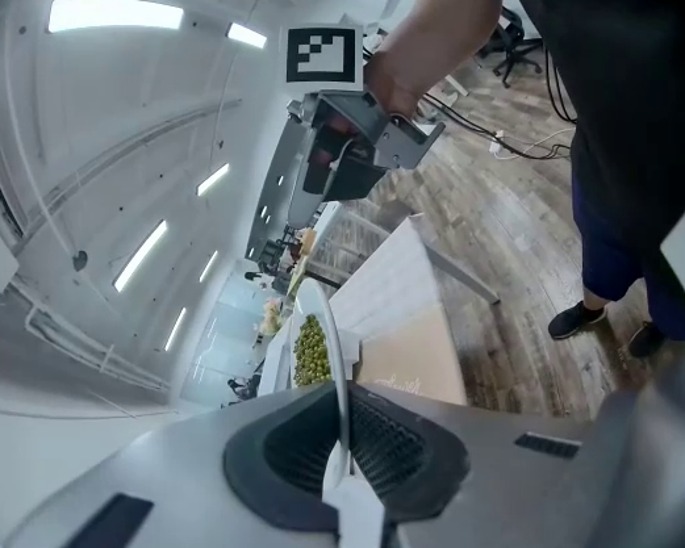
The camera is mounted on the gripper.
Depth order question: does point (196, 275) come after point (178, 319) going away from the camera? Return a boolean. True
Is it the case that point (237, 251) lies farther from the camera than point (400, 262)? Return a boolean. True
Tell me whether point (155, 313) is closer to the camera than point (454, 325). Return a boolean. False
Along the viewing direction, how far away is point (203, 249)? 5.1 m
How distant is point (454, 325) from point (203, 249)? 6.3 m
